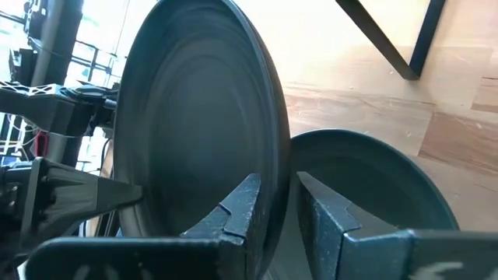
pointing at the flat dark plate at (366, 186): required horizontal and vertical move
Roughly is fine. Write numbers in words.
right by nine centimetres, down by six centimetres
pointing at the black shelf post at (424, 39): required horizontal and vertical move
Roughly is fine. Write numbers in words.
right by thirteen centimetres, up by six centimetres
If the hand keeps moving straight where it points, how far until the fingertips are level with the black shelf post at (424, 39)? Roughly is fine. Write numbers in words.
thirteen centimetres
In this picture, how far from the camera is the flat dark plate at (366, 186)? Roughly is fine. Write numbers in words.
twenty-two centimetres
